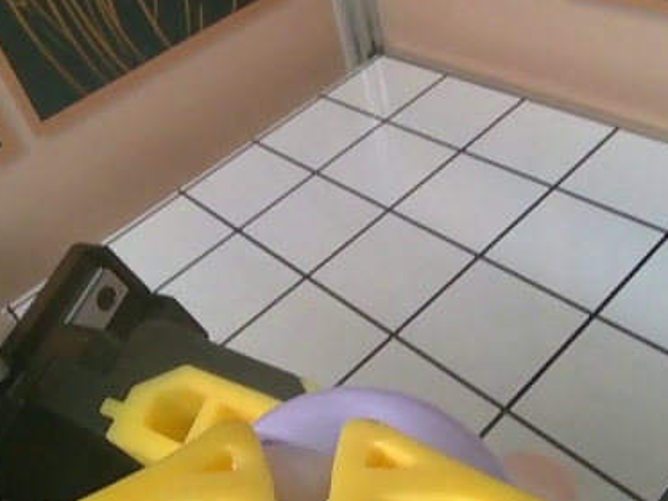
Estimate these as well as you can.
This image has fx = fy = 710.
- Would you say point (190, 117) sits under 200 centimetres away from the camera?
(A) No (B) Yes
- (B)
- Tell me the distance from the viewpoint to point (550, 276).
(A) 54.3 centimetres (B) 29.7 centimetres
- (A)
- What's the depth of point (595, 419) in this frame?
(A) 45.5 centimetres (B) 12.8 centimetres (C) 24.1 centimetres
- (A)
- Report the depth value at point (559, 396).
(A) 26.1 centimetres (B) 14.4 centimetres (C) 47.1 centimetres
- (C)
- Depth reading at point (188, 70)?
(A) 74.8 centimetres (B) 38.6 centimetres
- (A)
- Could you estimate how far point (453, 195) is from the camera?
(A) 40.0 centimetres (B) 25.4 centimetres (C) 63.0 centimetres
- (C)
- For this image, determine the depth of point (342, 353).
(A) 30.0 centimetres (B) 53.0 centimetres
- (B)
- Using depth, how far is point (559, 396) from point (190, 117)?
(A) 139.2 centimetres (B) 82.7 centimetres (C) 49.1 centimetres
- (C)
